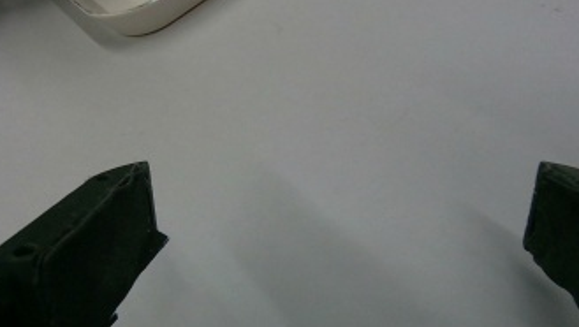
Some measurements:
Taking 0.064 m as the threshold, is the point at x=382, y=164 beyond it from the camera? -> Yes
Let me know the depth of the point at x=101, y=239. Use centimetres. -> 6.9 cm
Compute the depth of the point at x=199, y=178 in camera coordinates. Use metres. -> 0.139 m
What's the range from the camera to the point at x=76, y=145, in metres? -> 0.164 m
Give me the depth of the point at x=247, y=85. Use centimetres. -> 16.1 cm
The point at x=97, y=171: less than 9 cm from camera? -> No
